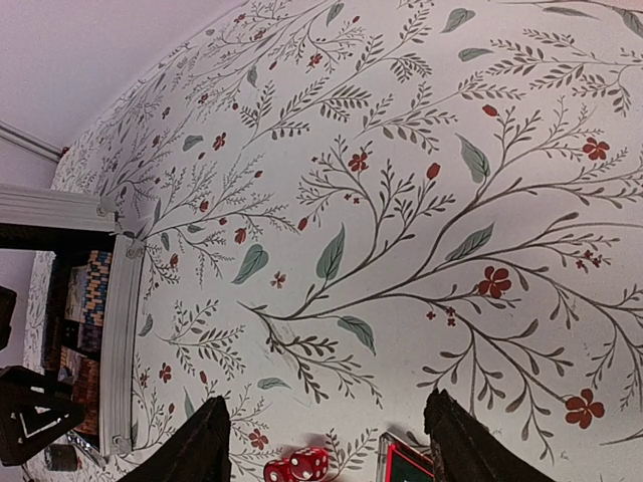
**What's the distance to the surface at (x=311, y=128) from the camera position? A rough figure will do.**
23 cm

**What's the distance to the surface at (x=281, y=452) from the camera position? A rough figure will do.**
17 cm

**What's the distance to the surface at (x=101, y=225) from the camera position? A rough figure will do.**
26 cm

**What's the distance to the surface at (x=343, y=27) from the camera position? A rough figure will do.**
25 cm

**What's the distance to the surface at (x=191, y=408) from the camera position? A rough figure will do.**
22 cm

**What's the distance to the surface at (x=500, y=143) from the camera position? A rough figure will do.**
16 cm

